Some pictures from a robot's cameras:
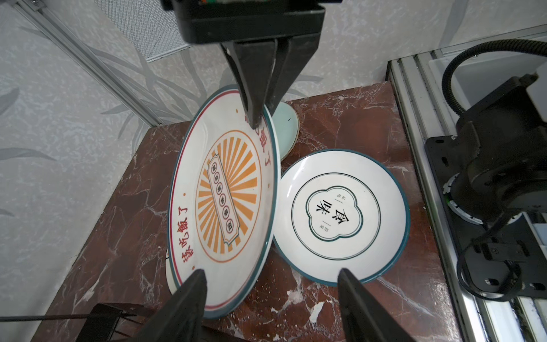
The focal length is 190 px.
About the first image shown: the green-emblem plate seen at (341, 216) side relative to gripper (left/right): right
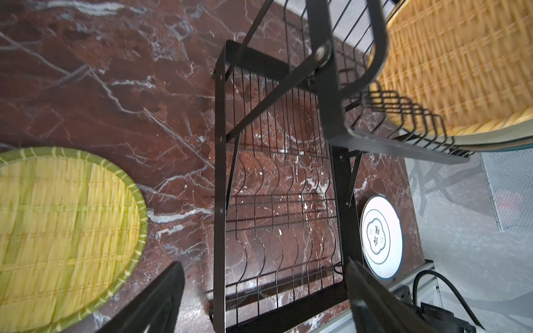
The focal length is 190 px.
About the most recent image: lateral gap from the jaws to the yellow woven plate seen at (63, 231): 23 centimeters left
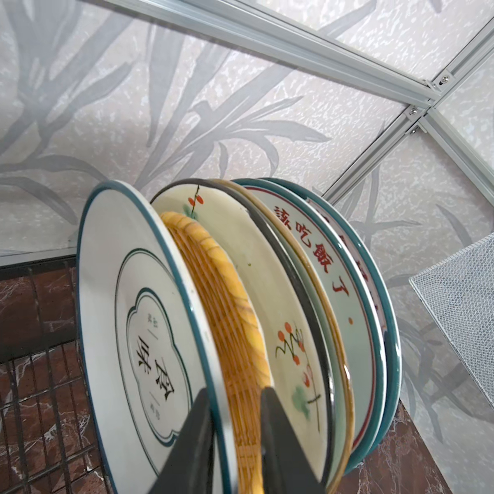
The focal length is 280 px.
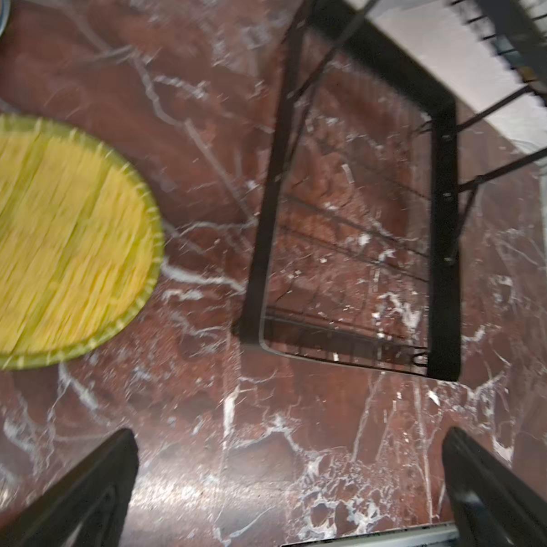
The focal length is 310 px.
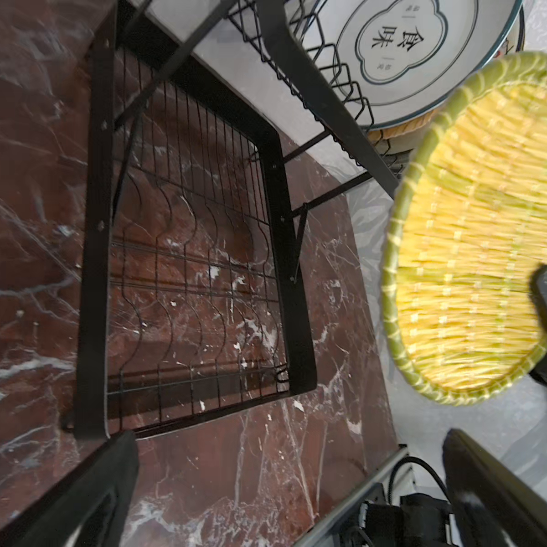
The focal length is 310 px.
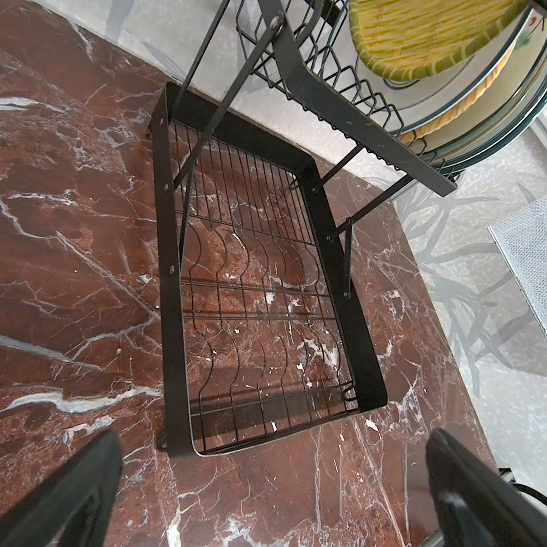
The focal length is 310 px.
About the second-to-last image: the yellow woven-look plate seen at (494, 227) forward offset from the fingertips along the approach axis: 11 centimeters
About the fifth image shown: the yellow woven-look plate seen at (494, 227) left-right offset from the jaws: 12 centimeters right
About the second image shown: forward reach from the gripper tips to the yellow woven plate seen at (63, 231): 10 centimeters
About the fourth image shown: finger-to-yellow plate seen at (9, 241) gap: 27 centimeters
